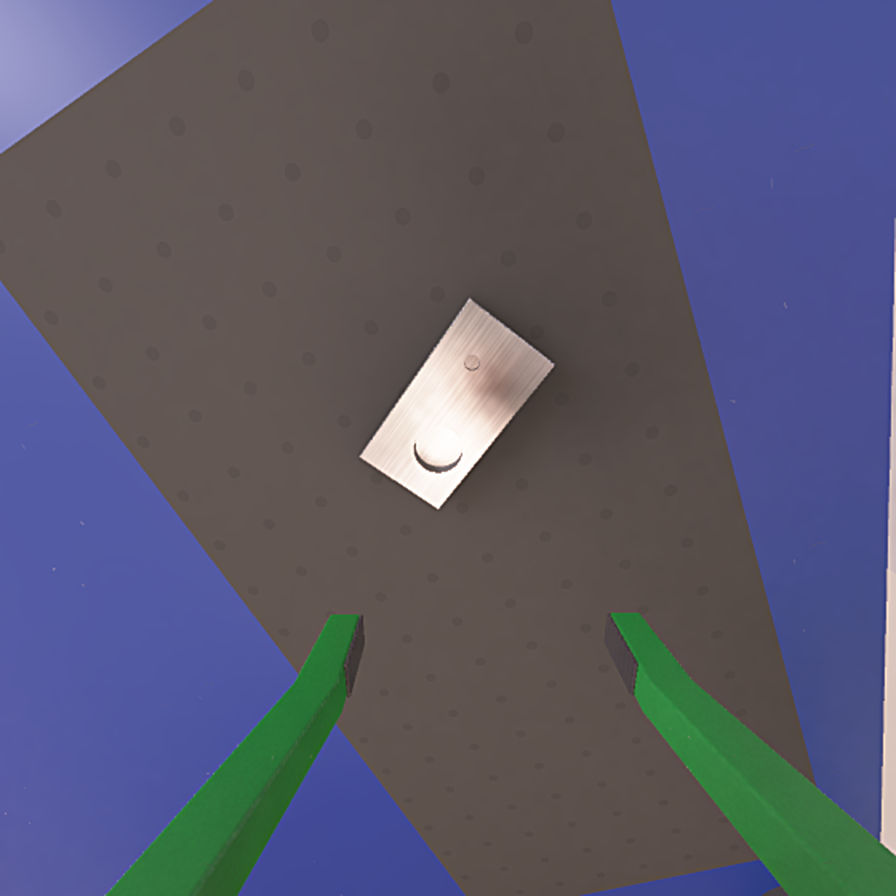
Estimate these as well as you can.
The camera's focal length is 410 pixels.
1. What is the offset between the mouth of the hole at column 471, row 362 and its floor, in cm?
0.4
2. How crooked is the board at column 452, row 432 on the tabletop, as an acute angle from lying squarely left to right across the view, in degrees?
54
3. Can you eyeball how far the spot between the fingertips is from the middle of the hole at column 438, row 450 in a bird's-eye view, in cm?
3.7
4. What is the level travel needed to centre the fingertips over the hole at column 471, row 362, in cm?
7.2
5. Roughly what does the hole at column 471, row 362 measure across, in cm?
0.7
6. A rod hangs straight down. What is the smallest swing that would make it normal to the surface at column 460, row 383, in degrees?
0
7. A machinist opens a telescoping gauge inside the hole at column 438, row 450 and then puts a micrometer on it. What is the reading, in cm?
2.3
